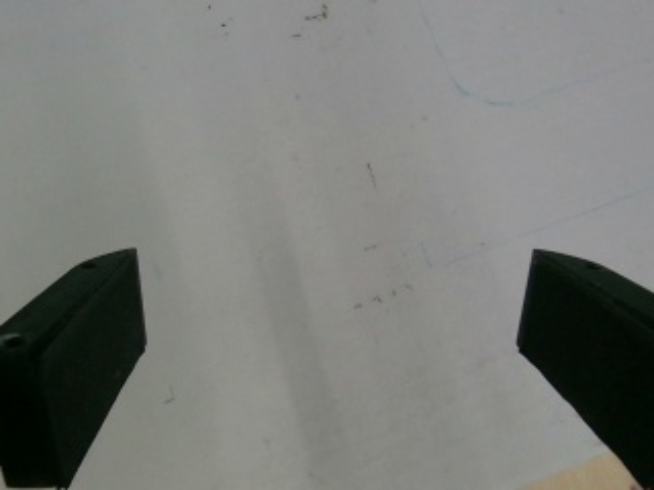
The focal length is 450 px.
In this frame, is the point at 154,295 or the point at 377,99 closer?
the point at 154,295

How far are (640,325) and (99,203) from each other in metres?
0.228

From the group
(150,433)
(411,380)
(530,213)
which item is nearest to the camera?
(150,433)

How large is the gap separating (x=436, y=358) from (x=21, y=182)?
9.29 inches

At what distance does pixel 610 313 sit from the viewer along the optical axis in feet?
0.256

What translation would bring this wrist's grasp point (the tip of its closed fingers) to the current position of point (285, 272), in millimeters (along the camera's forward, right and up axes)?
(120, -22, -8)

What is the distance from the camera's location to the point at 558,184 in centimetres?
26.1

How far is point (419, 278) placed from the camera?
24.3 centimetres

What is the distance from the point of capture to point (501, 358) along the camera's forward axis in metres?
0.244

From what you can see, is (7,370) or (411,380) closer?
(7,370)

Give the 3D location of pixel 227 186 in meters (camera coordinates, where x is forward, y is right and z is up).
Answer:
(0.234, -0.053, 0.031)

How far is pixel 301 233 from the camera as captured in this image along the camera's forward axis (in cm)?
23.6

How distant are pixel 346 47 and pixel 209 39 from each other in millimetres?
77

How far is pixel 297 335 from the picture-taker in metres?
0.230

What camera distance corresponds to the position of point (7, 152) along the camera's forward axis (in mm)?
219

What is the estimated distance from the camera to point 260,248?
0.232m

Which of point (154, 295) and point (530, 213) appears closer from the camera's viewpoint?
point (154, 295)

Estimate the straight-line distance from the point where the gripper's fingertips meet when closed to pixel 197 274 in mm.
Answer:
132

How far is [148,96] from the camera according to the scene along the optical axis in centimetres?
23.3

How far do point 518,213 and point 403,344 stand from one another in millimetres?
97

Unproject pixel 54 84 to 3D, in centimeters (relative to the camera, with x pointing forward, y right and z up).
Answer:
(22.6, -14.7, 8.7)

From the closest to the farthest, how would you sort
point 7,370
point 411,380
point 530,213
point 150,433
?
1. point 7,370
2. point 150,433
3. point 411,380
4. point 530,213

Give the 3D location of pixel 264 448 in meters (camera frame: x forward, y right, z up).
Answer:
(0.221, -0.032, -0.102)

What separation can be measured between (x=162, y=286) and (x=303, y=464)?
0.377 ft

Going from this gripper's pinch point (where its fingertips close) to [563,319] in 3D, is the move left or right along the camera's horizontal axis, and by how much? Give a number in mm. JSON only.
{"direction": "right", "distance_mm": 46}

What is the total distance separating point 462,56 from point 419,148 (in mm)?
62

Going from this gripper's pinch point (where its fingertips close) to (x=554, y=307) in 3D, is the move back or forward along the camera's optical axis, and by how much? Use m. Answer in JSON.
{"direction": "back", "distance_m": 0.021}
